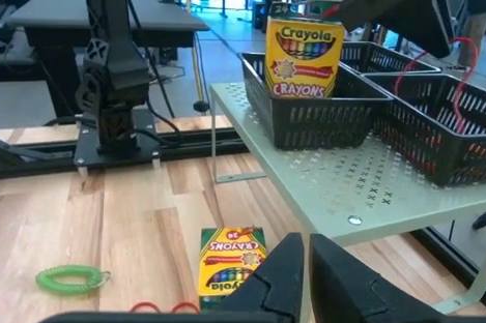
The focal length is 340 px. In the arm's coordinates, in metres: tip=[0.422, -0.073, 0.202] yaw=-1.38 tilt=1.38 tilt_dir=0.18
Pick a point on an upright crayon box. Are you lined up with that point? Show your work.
Upright crayon box: pixel (303, 57)
Spot straight below the gripper: below the picture
Error right in the picture ≈ 0.011 m
Error up in the picture ≈ 0.268 m
Picture right, in the arm's axes = (cos(yaw), sin(yaw)) = (cos(-1.38), sin(-1.38)) = (0.190, -0.982)
Picture up, in the arm's axes = (-sin(yaw), cos(yaw)) = (0.982, 0.190)
Move = error right * picture right + error up * picture up = 0.011 * (0.190, -0.982) + 0.268 * (0.982, 0.190) = (0.265, 0.040) m
New position = tip + move = (0.422, -0.073) + (0.265, 0.040) = (0.687, -0.033) m
Distance to move = sqrt(0.265^2 + 0.040^2) = 0.268 m
Lined up (within 0.02 m)? 0.268 >= 0.02, so no
